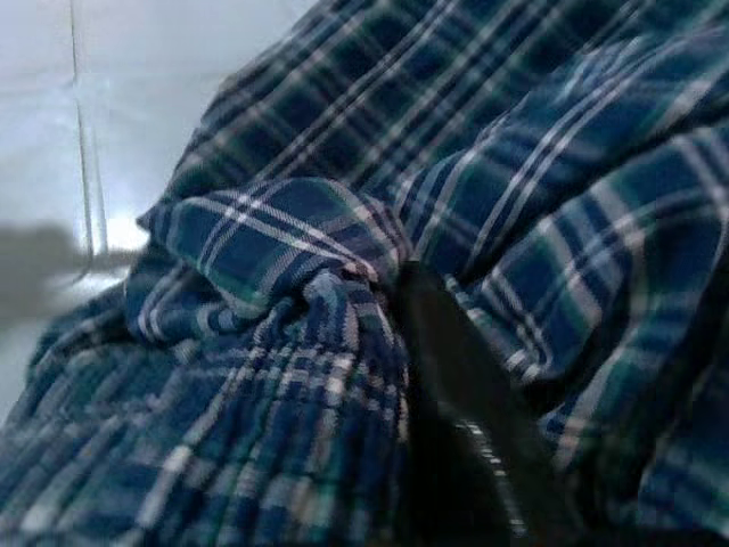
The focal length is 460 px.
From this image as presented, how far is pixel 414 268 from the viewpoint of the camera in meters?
0.087

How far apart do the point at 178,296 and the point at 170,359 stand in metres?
0.016

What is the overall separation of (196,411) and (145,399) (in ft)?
0.071

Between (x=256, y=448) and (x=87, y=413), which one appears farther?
(x=87, y=413)

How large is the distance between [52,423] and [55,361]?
1.6 cm

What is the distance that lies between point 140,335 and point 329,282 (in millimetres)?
54

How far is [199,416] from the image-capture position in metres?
0.061

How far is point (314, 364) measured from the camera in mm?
63

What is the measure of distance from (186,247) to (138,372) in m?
0.026

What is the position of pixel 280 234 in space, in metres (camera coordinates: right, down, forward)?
(-0.016, -0.006, 0.088)

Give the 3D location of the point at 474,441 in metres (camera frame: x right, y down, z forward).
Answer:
(0.015, 0.023, 0.062)

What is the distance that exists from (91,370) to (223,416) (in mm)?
54

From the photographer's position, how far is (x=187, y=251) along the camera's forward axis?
0.095m

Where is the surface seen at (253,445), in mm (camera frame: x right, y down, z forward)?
(-14, 24, 62)

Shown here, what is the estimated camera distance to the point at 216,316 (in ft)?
0.265

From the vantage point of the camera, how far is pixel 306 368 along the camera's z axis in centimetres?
6.3

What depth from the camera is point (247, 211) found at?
0.095m

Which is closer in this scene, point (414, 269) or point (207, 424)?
point (207, 424)

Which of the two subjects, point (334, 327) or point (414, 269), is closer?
point (334, 327)

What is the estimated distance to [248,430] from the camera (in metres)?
0.061

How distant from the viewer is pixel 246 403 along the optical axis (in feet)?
0.201
